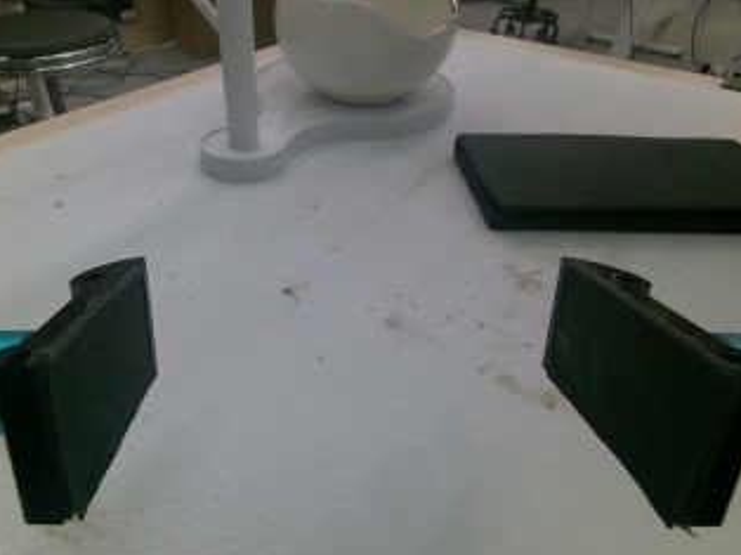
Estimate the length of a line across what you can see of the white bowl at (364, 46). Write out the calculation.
True size ≈ 11.8 cm
Edge pixels: (284, 50), (449, 50)
Size in the image = 449 - 284 = 165 px
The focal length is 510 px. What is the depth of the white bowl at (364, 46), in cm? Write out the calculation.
Depth = focal length * true size / size in the image = 510 * 11.8 / 165 = 36.5 cm
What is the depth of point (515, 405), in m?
0.196
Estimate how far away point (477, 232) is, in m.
0.286
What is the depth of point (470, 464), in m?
0.176
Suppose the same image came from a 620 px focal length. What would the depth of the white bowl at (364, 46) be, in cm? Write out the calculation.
Depth = focal length * true size / size in the image = 620 * 11.8 / 165 = 44.3 cm
